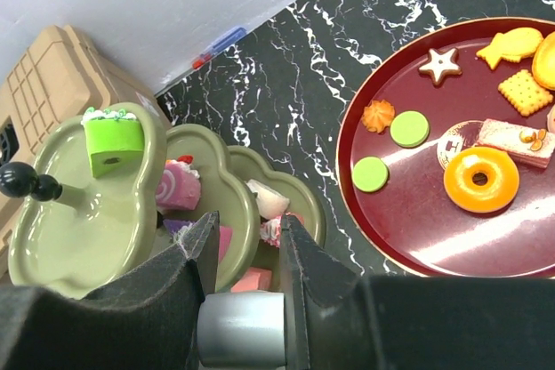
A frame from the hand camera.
If an editor dragged the two together until they overlapped, respecting occlusion by depth, which of the orange donut or the cylinder at (241, 317) would stay fully visible?
Answer:
the cylinder
Would the orange donut appear on the right or left if this photo were shown unmirrored?
Answer:
right
Reading the image line by line, starting at the top like a page of text, which of the green cake or the cylinder at (241, 317) comes earlier?
Answer:
the green cake
Cropping slivers off the image's upper edge, which object is lost sooner, the orange donut or the cylinder at (241, 317)?
Answer:
the orange donut
Would turning the camera to the right make the green cake drift toward the edge of the frame?
Answer:
yes
Excluding the object nearer the right edge of the view, which one remains, the orange donut or the green cake?
Answer:
the green cake
